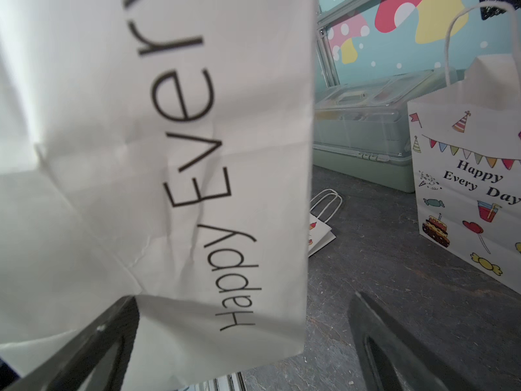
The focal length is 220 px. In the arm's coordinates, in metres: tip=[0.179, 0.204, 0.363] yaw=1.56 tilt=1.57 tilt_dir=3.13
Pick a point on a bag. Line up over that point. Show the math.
Bag: at (117, 139)
Spot straight below the gripper: (243, 314)
Offset right in the picture: about 0.000 m
Offset up in the picture: about 0.000 m
Picture right, in the arm's axes = (cos(yaw), sin(yaw)) = (cos(1.56), sin(1.56)) = (0.011, 1.000)
Picture up, in the arm's axes = (-sin(yaw), cos(yaw)) = (-1.000, 0.011)
Move = offset right * picture right + offset up * picture up = 0.000 * (0.011, 1.000) + 0.000 * (-1.000, 0.011) = (0.000, 0.000) m
New position = tip + move = (0.179, 0.204) + (0.000, 0.000) = (0.179, 0.204) m
Length of the move = sqrt(0.000^2 + 0.000^2) = 0.000 m
Lined up already (within 0.02 m)? 0.000 < 0.02, so yes
